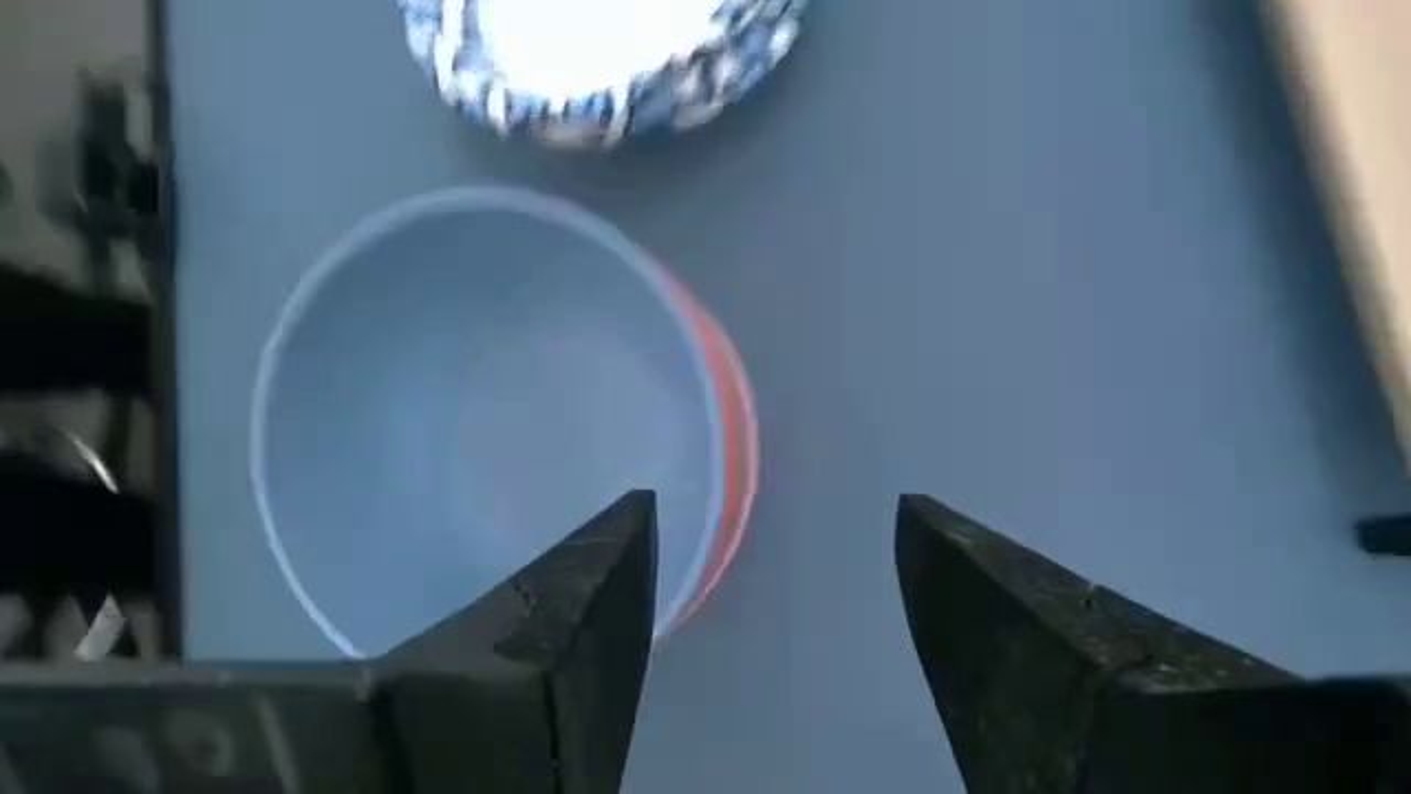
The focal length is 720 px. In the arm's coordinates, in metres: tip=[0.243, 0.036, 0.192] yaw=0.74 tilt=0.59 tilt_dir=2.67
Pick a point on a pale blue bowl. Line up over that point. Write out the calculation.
Pale blue bowl: at (488, 420)
Going straight down, the gripper lands at: (836, 531)
Offset right in the picture ≈ -0.141 m
Offset up in the picture ≈ 0.045 m
Picture right, in the arm's axes = (cos(yaw), sin(yaw)) = (cos(0.74), sin(0.74)) = (0.738, 0.674)
Picture up, in the arm's axes = (-sin(yaw), cos(yaw)) = (-0.674, 0.738)
Move = offset right × picture right + offset up × picture up = -0.141 × (0.738, 0.674) + 0.045 × (-0.674, 0.738) = (-0.134, -0.062) m
Goal = tip + move = (0.243, 0.036) + (-0.134, -0.062) = (0.109, -0.026) m
Distance to move = √((-0.134)² + (-0.062)²) = 0.148 m
Lined up before moving (within 0.02 m)? 0.148 ≥ 0.02, so no
